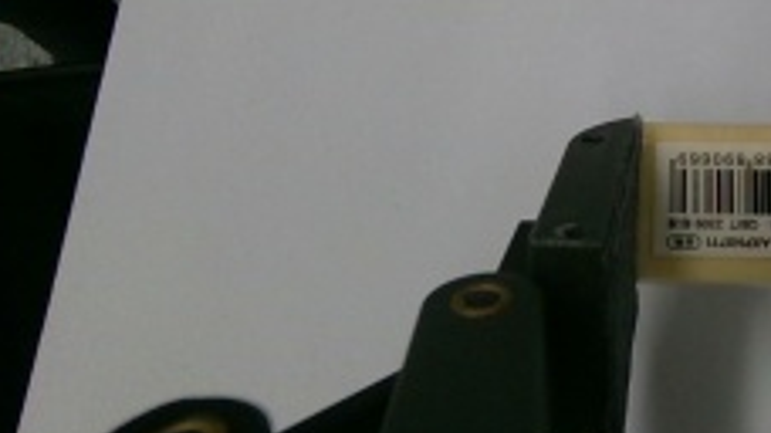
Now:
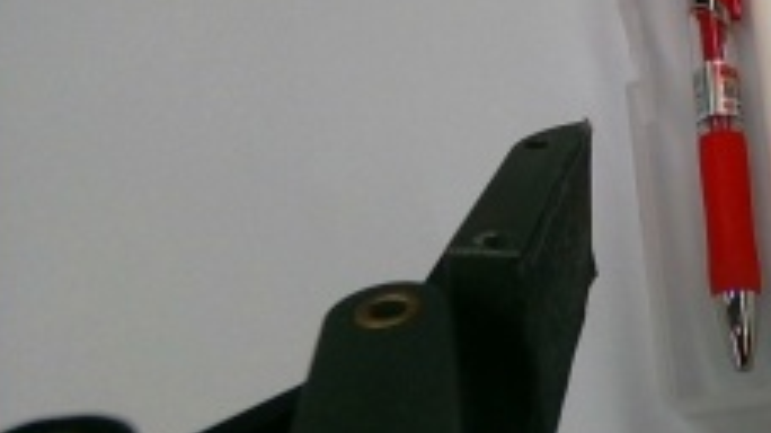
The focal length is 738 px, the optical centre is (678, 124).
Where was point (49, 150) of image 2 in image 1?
out of view
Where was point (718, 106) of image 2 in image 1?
out of view
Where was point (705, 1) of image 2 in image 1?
out of view
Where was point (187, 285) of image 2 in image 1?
out of view
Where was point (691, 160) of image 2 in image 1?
out of view
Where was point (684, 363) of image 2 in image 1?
out of view
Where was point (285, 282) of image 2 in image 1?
out of view
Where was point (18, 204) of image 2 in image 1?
out of view
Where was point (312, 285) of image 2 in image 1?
out of view
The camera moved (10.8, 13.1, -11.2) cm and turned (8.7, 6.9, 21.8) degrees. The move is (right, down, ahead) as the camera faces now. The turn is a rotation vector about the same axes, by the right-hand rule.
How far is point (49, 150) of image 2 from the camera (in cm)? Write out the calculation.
Same point in image 1: out of view, so can't triangulate
Estimated depth ≈ 19.7 cm
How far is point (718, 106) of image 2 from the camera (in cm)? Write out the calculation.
Same point in image 1: out of view, so can't triangulate
Estimated depth ≈ 17.9 cm
